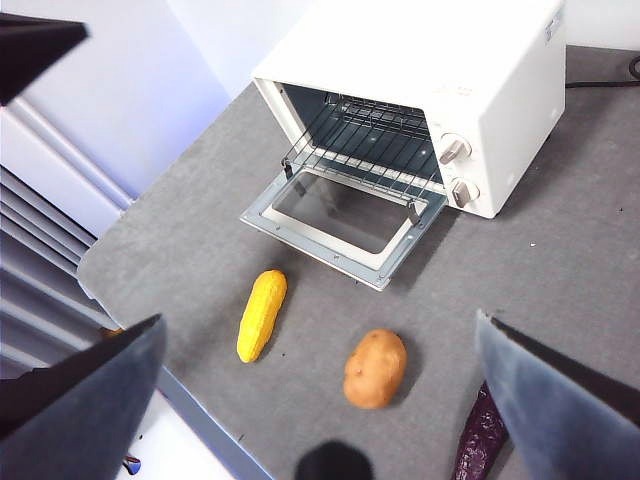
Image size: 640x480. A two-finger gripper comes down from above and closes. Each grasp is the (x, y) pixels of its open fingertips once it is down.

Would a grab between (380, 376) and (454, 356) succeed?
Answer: No

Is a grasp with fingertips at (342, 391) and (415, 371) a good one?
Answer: Yes

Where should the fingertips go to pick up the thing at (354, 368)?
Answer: [[343, 364], [412, 387]]

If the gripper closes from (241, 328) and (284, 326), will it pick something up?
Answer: Yes

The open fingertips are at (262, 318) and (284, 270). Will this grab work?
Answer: No

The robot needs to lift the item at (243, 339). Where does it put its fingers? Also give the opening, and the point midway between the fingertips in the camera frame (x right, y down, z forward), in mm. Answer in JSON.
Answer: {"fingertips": [[237, 330], [288, 327]], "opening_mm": 81, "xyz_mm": [-91, 126, 626]}

